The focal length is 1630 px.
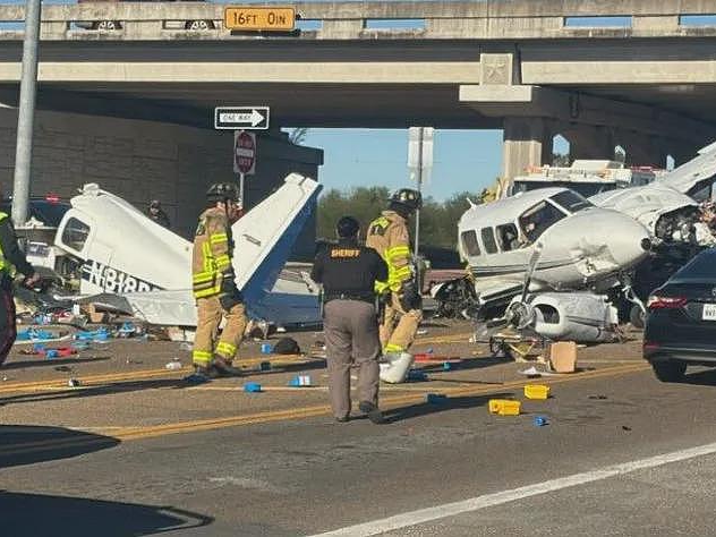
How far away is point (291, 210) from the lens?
20.4 meters

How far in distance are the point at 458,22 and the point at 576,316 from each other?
2248cm

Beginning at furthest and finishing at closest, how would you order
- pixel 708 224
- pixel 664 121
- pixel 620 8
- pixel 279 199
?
pixel 664 121
pixel 620 8
pixel 708 224
pixel 279 199

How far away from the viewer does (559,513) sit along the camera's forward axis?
9107 mm

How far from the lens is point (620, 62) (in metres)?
40.5

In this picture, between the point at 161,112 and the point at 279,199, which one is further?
the point at 161,112

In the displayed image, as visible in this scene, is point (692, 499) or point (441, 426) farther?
point (441, 426)

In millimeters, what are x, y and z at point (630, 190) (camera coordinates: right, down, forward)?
(4225, -1203, 25164)

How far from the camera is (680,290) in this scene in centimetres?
1573

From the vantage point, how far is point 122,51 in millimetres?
45032

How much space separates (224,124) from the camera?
25.5 meters

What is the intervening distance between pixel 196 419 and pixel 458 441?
87.2 inches

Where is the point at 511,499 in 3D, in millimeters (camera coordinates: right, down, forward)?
(903, 1357, 9554)

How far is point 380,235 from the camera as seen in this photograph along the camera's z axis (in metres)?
15.4

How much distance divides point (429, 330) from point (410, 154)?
811cm

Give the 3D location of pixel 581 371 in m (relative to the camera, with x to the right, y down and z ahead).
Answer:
(2.42, 1.11, 17.57)

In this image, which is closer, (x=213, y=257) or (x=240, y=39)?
(x=213, y=257)

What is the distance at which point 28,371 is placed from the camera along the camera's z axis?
1645 cm

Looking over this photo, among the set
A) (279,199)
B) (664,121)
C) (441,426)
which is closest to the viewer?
(441,426)

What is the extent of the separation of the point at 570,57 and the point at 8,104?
18.0 m

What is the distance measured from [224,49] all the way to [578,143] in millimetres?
10616

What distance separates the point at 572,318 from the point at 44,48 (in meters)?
29.2

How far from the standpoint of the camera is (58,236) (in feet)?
73.4
